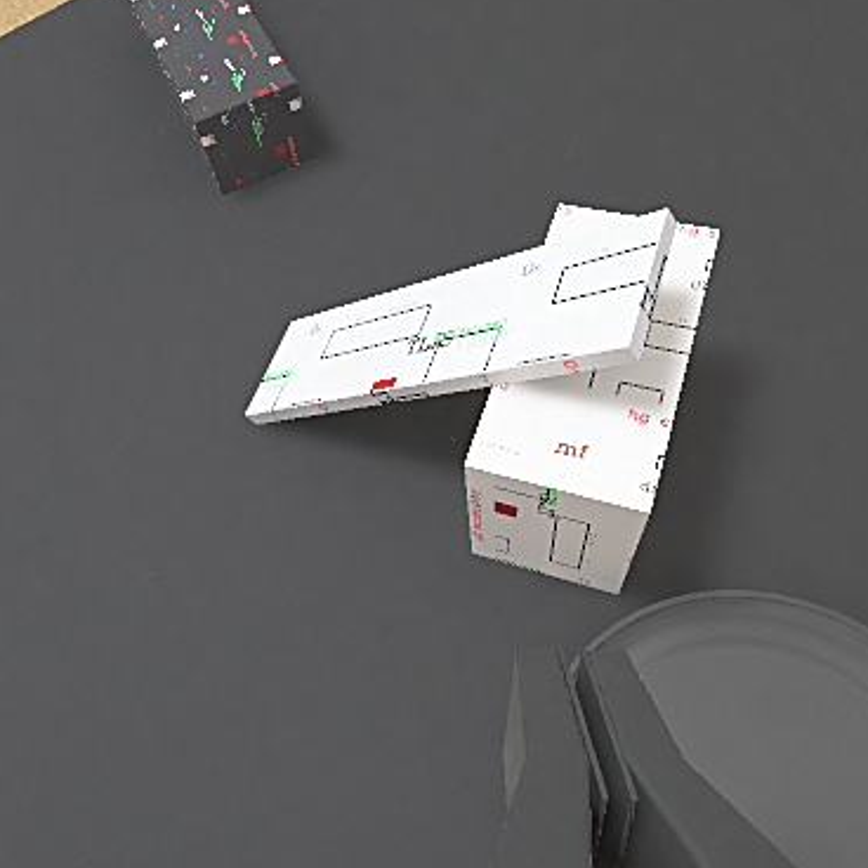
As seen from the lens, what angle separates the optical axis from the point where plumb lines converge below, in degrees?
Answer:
31
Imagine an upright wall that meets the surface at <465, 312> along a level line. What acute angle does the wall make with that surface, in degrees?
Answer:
57
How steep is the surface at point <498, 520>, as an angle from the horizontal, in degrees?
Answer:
90
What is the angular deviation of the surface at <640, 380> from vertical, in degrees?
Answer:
90
